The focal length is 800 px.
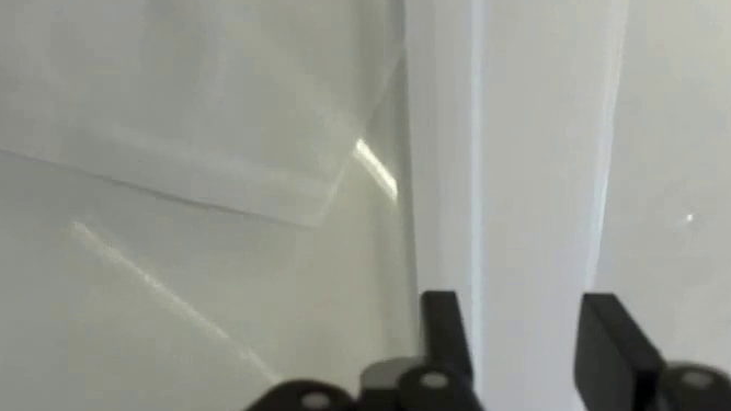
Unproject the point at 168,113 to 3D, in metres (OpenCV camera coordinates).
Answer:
(-0.044, -0.020, 0.183)

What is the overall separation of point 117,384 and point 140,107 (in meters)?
0.08

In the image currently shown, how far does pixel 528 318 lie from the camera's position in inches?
9.89

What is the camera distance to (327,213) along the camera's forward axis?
0.686 ft

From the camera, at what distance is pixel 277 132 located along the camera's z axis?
19.4cm

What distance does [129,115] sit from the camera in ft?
0.59

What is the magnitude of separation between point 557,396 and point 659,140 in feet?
0.31

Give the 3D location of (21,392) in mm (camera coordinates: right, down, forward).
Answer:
(-89, 48, 205)

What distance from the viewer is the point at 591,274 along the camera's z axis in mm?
251

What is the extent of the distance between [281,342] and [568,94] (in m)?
0.10

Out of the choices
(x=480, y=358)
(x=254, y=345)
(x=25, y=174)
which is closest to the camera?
(x=25, y=174)

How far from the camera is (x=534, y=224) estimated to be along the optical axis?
0.23m

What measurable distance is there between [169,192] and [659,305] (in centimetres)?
16.9

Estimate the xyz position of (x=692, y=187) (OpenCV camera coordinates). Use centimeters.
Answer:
(10.0, -0.5, 24.8)

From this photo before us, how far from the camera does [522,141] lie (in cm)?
21.9

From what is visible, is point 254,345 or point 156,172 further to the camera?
point 254,345

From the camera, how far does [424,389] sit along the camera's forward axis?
0.12m

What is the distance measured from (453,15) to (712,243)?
13.0cm

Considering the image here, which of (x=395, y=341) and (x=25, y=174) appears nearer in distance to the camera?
(x=25, y=174)

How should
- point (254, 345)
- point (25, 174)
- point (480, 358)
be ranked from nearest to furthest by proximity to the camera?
point (25, 174)
point (254, 345)
point (480, 358)

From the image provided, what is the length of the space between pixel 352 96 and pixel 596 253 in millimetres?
99

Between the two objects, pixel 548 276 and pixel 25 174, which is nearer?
pixel 25 174

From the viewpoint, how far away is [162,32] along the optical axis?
6.86 inches
